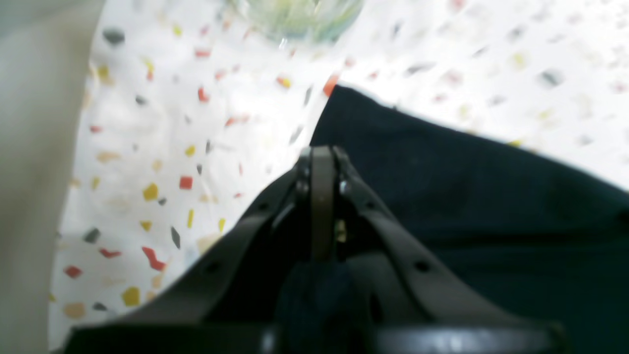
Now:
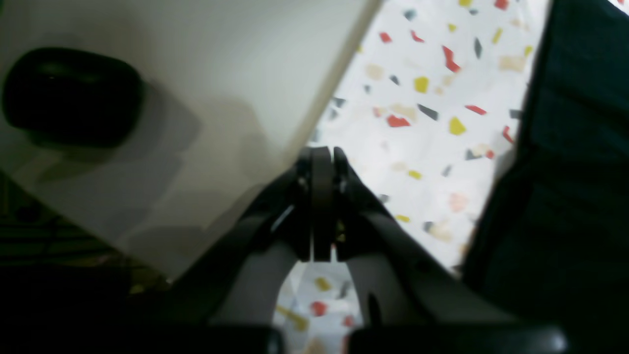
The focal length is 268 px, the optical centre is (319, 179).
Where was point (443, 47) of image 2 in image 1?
[142, 249]
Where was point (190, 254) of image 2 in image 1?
out of view
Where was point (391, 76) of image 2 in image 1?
[97, 305]
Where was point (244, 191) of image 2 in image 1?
out of view
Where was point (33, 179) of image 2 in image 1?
out of view
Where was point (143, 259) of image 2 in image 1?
out of view
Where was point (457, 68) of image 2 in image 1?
[161, 267]
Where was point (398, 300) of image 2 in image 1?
on the gripper
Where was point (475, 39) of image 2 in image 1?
[171, 228]
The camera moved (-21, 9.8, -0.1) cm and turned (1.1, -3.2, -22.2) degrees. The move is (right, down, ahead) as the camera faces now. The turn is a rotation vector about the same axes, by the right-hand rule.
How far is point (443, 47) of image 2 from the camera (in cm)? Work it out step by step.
Match in image 1: (142, 249)
Lens distortion: small
Without the rotation = (142, 249) rotated by (-1.1, 3.2, 22.2) degrees = (148, 185)
Parallax in x = 148 − 443 = -295 px
Pixels from centre = 148 − 319 = -171 px
Depth = (focal length × move right − pixels from centre × move ahead) / parallax = (268 × (-21) − (-171) × (-0.1)) / (-295) = (-5628 − 17.1) / (-295) = -5645.1 / (-295) = 19.1 cm
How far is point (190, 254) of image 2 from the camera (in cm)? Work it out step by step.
Match in image 1: out of view, so can't triangulate
Depth by eye ≈ 17.9 cm
